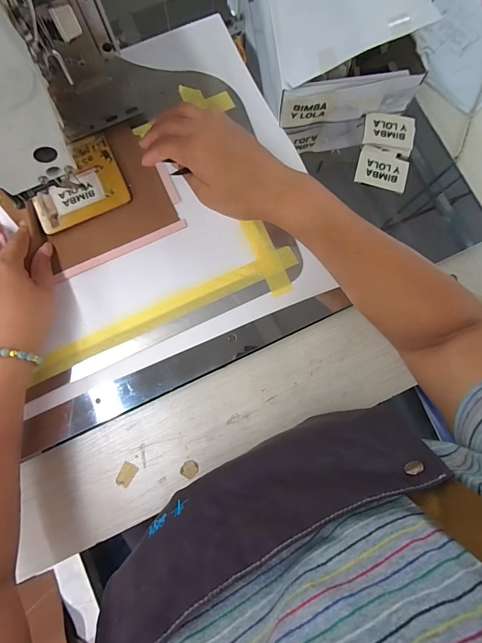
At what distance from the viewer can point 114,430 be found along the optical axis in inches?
14.06

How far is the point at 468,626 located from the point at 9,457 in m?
0.35

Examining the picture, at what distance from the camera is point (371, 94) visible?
0.35 meters

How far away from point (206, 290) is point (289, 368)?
0.13 m

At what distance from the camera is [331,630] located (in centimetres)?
16.1

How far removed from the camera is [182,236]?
0.36 metres

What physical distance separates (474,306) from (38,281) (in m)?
0.42

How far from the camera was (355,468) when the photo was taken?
224 mm

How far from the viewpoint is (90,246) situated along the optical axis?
14.37 inches

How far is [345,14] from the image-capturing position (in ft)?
1.08

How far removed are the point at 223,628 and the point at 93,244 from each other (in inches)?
14.24

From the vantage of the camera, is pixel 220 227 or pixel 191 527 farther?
pixel 220 227

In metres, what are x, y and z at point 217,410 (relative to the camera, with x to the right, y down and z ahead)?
(-0.027, 0.102, 0.359)

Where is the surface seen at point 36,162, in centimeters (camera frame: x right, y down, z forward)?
(-17.3, -13.4, 26.7)

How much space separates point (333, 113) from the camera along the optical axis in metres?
0.36

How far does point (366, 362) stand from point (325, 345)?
0.05m

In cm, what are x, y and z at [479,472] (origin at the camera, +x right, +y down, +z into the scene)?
(15.8, 10.0, 21.0)

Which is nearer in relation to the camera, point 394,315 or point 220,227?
point 394,315

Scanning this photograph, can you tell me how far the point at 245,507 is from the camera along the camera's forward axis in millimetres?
233

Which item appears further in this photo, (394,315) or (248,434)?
(248,434)

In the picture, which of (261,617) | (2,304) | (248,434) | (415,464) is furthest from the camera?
(248,434)

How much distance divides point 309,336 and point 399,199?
7.55 inches

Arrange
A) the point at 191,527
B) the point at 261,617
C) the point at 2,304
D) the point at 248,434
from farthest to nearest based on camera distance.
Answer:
the point at 248,434
the point at 2,304
the point at 191,527
the point at 261,617
